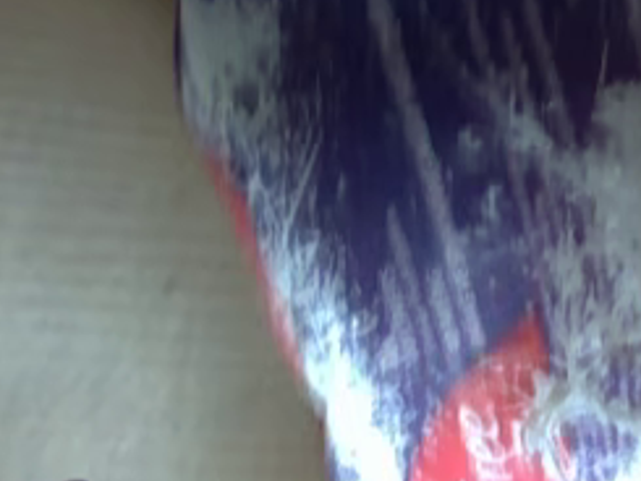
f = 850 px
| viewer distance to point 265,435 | 181 mm |
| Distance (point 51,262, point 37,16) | 45 mm |
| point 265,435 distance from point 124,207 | 58 mm |
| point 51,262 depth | 161 mm |
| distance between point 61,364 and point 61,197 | 34 mm |
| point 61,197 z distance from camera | 157 mm |
